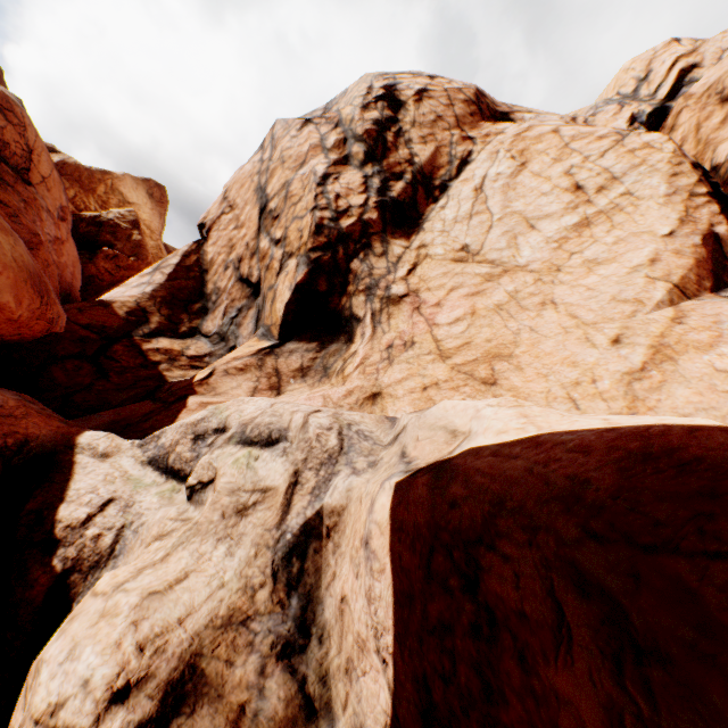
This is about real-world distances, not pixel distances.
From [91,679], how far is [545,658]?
11.2ft

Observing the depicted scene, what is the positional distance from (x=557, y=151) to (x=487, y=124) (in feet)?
15.4

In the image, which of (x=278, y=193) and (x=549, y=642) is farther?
(x=278, y=193)

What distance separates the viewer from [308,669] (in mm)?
3139

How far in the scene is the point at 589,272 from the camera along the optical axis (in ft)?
35.3

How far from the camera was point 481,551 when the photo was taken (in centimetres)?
166

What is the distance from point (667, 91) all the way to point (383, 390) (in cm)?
1957

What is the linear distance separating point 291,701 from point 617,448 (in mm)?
3245

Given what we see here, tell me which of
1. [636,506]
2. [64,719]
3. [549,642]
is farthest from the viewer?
[64,719]

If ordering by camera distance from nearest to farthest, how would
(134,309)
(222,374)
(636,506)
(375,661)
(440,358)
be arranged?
1. (636,506)
2. (375,661)
3. (440,358)
4. (222,374)
5. (134,309)

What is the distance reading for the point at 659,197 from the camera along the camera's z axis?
460 inches

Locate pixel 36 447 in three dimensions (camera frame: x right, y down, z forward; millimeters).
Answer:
(-6121, 1565, 6812)

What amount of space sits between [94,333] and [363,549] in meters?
17.7

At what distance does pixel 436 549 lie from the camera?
6.74 ft

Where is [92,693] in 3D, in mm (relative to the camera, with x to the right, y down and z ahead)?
(-2031, 2465, 2725)

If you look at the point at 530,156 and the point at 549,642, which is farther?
the point at 530,156

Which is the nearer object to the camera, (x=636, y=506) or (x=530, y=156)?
(x=636, y=506)

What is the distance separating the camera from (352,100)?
18.3m

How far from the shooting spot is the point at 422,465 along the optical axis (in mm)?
2824

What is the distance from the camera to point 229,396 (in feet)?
38.4

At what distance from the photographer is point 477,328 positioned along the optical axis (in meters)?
10.9

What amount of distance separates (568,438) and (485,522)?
2.53ft

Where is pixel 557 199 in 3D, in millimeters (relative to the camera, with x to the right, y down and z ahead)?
(7214, -6114, 13539)
